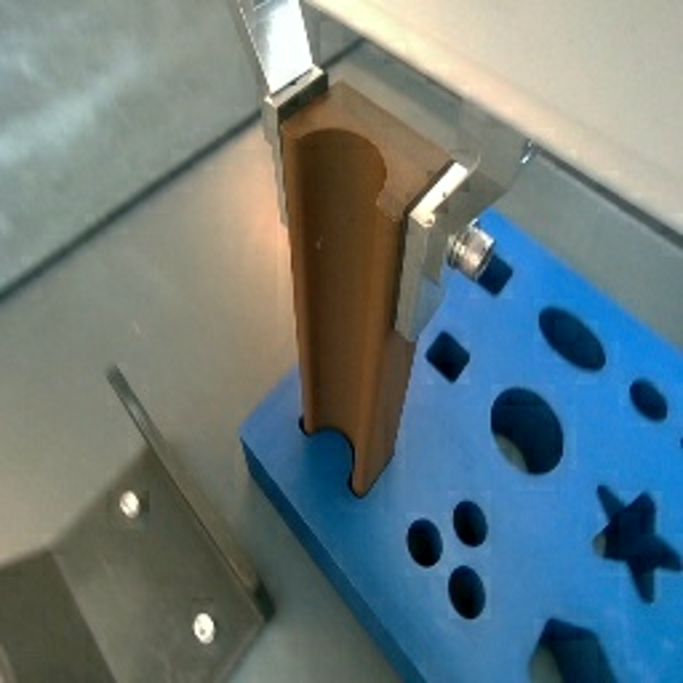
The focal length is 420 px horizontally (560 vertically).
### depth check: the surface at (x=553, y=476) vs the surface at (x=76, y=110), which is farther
The surface at (x=76, y=110).

